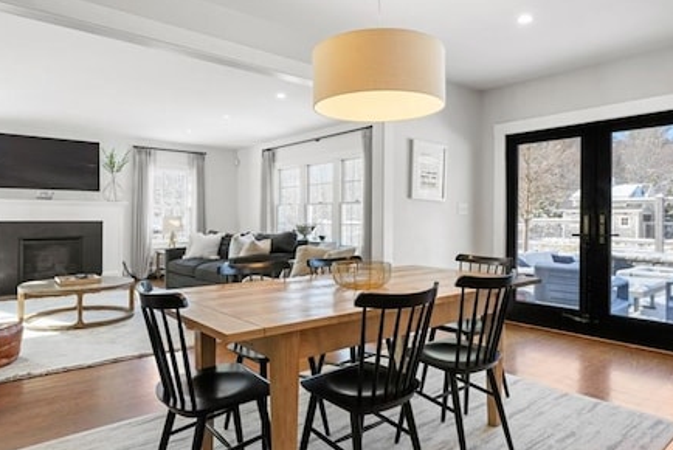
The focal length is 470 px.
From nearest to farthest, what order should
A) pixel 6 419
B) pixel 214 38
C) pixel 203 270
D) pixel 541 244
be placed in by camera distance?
pixel 6 419, pixel 214 38, pixel 541 244, pixel 203 270

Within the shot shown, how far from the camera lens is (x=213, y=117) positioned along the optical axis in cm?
690

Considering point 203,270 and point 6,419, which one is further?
point 203,270

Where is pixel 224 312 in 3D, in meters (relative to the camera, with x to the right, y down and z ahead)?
(-0.44, 0.35, 1.89)

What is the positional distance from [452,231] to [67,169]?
6.33 meters

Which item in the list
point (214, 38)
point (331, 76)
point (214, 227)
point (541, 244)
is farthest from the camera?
point (214, 227)

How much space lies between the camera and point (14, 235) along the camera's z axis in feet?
23.7

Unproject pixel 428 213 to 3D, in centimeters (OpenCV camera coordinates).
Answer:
(97, -12, 488)

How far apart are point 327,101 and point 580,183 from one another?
323cm

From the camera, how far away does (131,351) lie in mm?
4001

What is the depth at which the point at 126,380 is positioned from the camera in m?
3.35

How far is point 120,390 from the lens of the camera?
3.18m

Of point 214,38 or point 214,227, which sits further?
point 214,227

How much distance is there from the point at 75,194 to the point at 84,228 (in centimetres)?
62

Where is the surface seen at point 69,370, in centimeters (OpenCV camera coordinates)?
(-198, 108, 356)

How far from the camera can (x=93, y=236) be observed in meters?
7.91

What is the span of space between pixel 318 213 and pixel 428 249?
3273 millimetres

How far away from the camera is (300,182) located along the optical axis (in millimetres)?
8179

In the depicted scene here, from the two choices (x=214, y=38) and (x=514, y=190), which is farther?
(x=514, y=190)

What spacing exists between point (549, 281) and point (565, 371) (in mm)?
1464

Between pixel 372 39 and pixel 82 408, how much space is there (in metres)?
2.68

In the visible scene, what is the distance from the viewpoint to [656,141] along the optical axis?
4.02 m

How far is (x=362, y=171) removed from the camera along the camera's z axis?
277 inches
